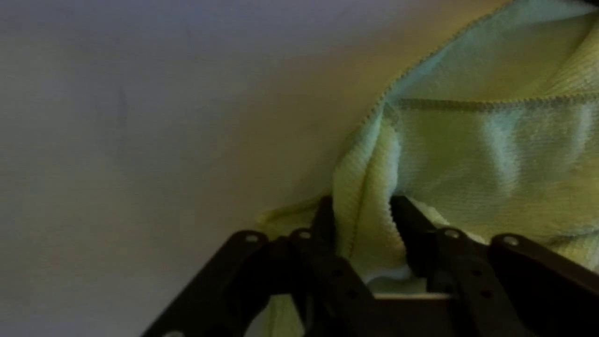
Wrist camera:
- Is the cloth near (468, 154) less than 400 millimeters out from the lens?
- yes
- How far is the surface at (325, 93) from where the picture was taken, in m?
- 0.157 meters
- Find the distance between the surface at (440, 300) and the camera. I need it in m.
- 0.095 meters
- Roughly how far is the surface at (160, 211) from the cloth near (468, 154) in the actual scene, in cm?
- 14.5 centimeters
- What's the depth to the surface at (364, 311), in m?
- 0.079 meters
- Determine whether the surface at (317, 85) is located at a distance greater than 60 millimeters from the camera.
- yes
